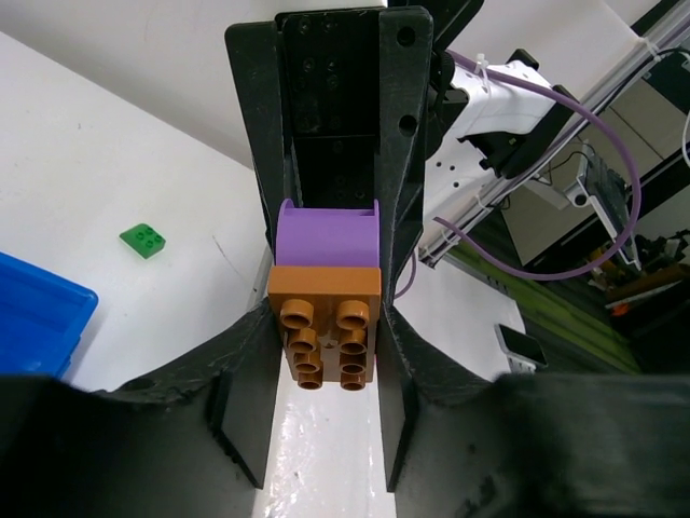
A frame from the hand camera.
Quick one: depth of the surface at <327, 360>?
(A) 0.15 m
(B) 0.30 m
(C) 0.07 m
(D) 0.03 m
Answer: (A) 0.15 m
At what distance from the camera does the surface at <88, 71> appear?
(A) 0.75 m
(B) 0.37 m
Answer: (A) 0.75 m
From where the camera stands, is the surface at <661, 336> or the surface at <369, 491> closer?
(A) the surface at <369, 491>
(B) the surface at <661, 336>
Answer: (A) the surface at <369, 491>
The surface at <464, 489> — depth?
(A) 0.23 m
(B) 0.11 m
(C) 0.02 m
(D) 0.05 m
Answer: (D) 0.05 m
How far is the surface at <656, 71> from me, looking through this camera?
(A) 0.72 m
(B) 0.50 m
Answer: (A) 0.72 m
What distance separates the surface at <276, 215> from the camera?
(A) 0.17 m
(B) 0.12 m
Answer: (A) 0.17 m
